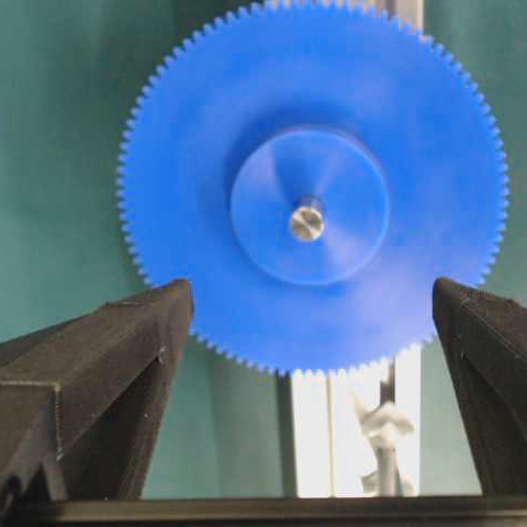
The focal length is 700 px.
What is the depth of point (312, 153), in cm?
25.7
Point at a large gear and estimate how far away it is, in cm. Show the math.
Position in the image: (325, 104)
Edges: (120, 195), (506, 179)
Size in the image = sqrt((506 - 120)**2 + (195 - 179)**2) = 386 px
Real size ~ 15.0 cm
Distance = focal length * real size / size in the image = 700 * 15.0 / 386 = 27.2 cm
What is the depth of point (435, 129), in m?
0.263
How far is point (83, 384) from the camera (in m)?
0.108
